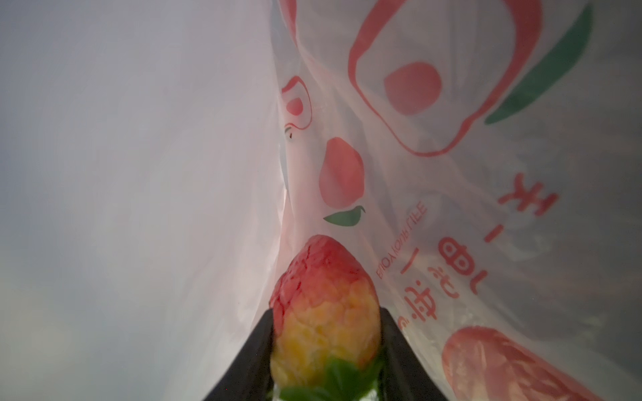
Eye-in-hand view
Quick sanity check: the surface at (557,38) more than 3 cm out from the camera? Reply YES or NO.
YES

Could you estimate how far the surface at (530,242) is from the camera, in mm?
approx. 79 mm

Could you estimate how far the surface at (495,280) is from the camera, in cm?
approx. 9.1 cm

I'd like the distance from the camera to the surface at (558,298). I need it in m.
approx. 0.075 m

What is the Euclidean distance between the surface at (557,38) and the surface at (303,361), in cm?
approx. 10.9 cm

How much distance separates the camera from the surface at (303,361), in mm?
approx. 71 mm

